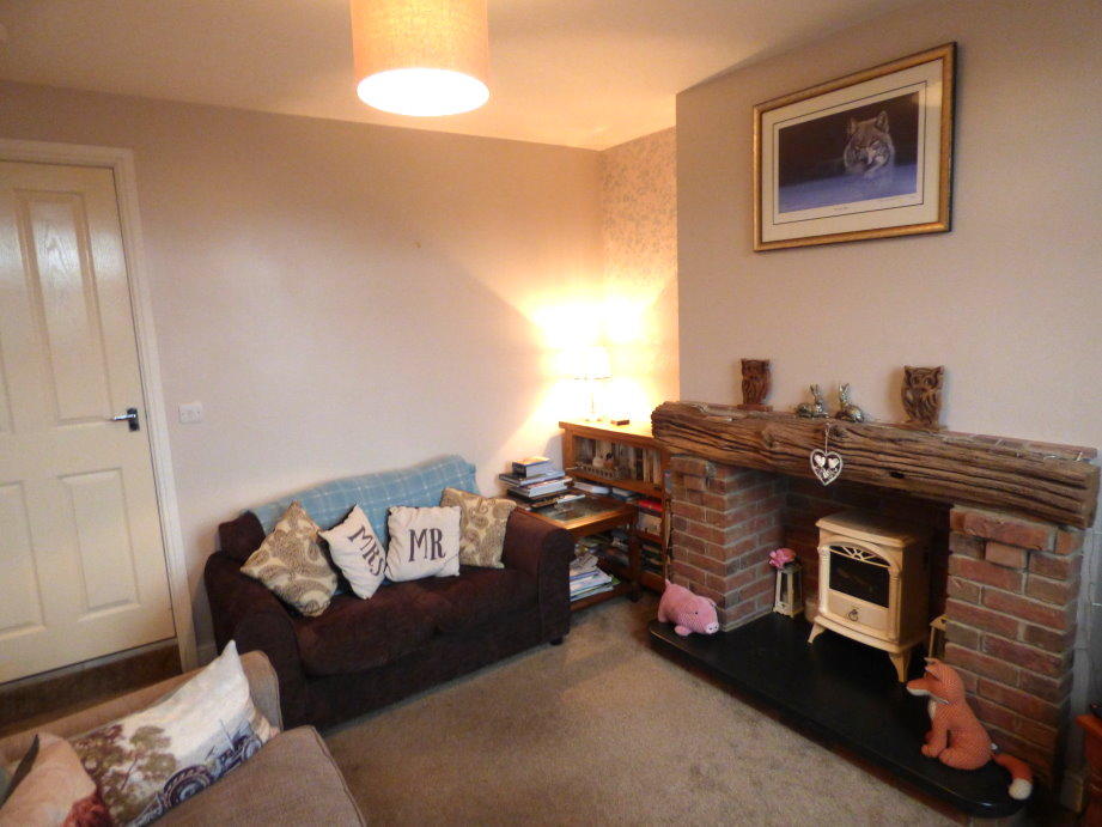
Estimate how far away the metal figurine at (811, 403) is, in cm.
245.0
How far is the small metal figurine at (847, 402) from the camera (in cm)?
232.8
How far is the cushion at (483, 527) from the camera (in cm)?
308.3
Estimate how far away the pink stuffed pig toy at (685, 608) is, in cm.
294.5
